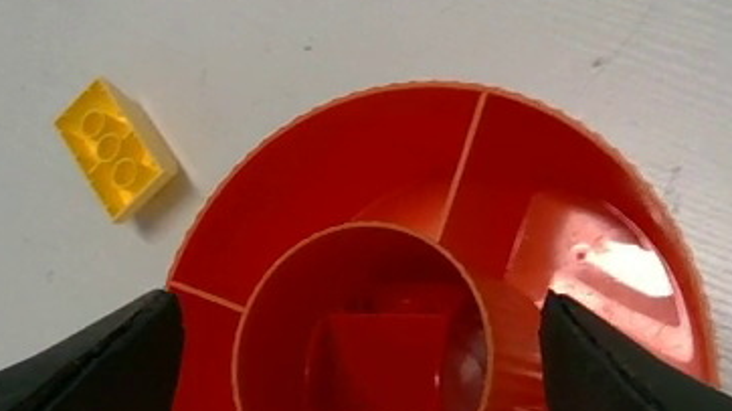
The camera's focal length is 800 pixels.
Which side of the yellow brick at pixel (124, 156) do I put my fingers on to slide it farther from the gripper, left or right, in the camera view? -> right
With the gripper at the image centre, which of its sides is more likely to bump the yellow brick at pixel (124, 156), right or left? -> left
